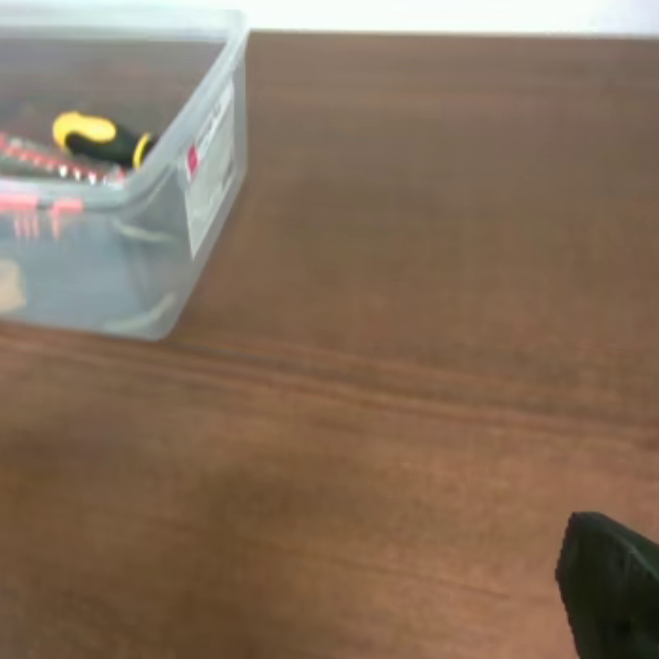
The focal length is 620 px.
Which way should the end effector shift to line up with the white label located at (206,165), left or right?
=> left
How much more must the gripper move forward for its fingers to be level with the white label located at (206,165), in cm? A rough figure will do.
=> 24 cm
